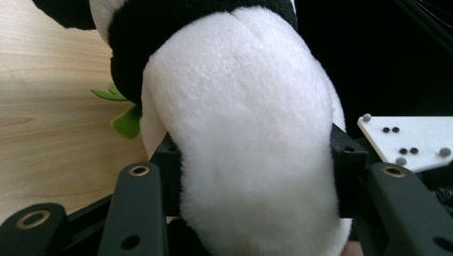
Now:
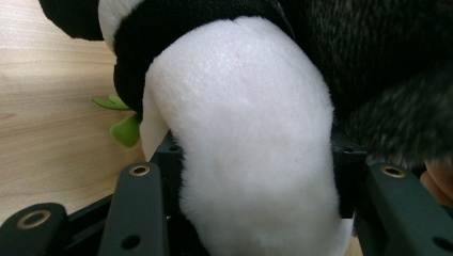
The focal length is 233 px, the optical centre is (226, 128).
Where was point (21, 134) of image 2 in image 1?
[39, 139]
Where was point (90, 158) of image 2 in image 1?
[101, 164]
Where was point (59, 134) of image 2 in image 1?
[73, 140]
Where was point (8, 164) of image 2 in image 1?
[27, 167]
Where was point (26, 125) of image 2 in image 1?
[43, 129]
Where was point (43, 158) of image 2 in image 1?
[59, 162]
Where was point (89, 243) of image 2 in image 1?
on the gripper
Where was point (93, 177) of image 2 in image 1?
[104, 183]
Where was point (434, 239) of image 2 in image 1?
on the gripper
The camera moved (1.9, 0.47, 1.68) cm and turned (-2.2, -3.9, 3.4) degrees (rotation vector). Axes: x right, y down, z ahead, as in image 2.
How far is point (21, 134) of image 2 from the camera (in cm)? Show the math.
Same point in image 1: (39, 139)
Lens distortion: small
With the camera's turn undone = (39, 139) rotated by (2.2, 3.9, -3.4) degrees = (65, 140)
Parallax in x = 65 - 21 = 44 px
Pixels from centre = 65 - 226 = -161 px
Depth = (focal length * move right - pixels from centre * move ahead) / parallax = (233 * 1.9 - (-161) * 1.68) / 44 = (442.7 - (-270.48)) / 44 = 713.18 / 44 = 16.2 cm
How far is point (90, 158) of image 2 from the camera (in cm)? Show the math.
Same point in image 1: (101, 164)
Lens distortion: small
With the camera's turn undone = (101, 164) rotated by (2.2, 3.9, -3.4) degrees = (123, 160)
Parallax in x = 123 - 90 = 33 px
Pixels from centre = 123 - 226 = -103 px
Depth = (focal length * move right - pixels from centre * move ahead) / parallax = (233 * 1.9 - (-103) * 1.68) / 33 = (442.7 - (-173.04)) / 33 = 615.74 / 33 = 18.7 cm
